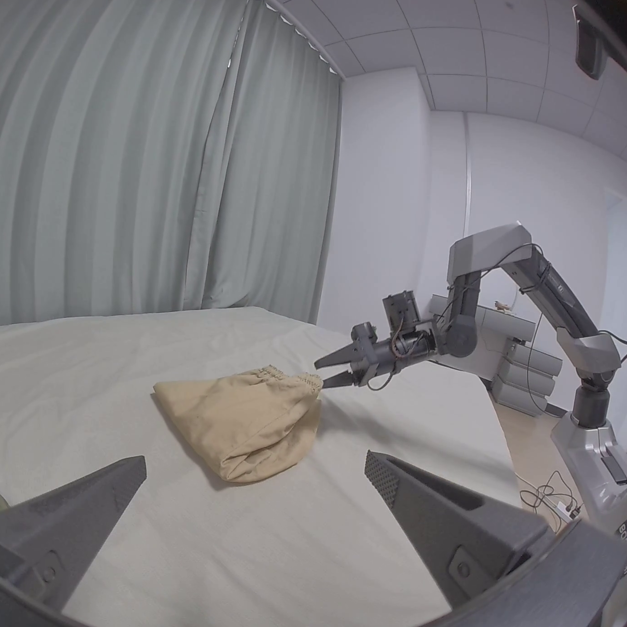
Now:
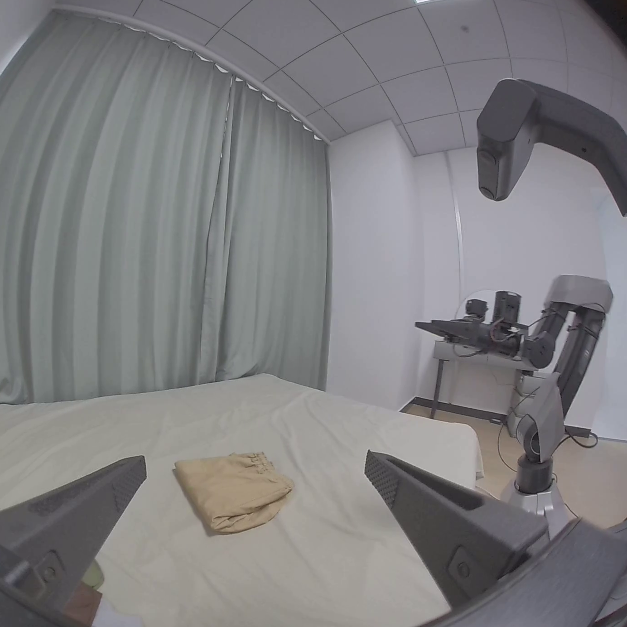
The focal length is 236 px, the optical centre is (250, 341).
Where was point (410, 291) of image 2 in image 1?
[414, 240]
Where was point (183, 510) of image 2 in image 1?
[171, 448]
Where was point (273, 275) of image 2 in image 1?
[273, 198]
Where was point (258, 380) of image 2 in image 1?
[249, 311]
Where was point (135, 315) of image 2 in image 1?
[113, 221]
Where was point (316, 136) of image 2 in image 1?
[332, 69]
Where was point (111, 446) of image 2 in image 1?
[71, 365]
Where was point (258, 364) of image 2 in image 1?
[249, 294]
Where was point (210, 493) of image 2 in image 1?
[214, 420]
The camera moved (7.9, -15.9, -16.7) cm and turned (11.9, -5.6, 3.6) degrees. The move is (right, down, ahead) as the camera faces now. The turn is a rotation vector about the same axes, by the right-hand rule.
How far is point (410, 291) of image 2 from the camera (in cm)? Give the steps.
In image 1: (414, 240)
Lens distortion: too large to triangulate
Depth ≈ 184.2 cm
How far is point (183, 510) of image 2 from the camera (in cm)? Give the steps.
In image 1: (171, 448)
Lens distortion: too large to triangulate
Depth ≈ 45.9 cm
